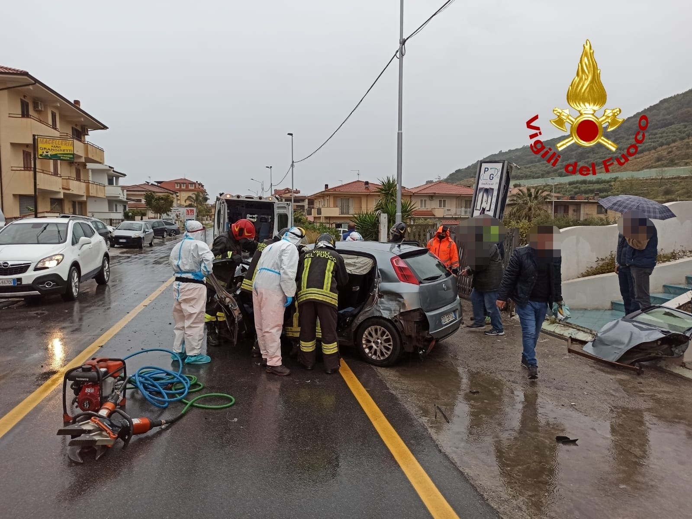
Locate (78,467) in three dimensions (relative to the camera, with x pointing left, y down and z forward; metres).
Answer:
(1.90, 1.48, 3.45)

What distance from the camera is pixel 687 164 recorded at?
36.9 metres

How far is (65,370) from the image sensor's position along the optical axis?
5.60 metres

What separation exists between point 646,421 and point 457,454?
82.0 inches

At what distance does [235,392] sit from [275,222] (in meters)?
12.6

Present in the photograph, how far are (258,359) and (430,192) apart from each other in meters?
50.7

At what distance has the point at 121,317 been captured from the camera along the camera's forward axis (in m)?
8.53

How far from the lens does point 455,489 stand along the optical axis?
3285 mm

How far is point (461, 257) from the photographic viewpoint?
36.9 ft

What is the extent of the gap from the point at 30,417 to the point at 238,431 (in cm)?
189

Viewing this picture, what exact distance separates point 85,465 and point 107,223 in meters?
49.1

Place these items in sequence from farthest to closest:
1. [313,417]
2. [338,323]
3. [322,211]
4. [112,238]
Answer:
[322,211]
[112,238]
[338,323]
[313,417]

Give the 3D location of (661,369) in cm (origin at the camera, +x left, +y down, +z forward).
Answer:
(-391, 136, 601)

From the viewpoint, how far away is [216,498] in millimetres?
3114

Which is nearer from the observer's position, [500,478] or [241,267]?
[500,478]

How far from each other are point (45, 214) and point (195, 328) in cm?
2769

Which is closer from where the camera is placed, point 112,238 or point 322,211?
point 112,238

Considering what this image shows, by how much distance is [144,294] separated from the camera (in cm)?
1119

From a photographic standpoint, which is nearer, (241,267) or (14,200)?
(241,267)

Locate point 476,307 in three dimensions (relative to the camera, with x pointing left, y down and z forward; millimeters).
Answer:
(-2190, 800, 8163)

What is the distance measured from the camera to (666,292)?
980cm

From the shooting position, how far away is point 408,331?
5863 millimetres

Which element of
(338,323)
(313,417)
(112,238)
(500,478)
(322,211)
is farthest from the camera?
(322,211)
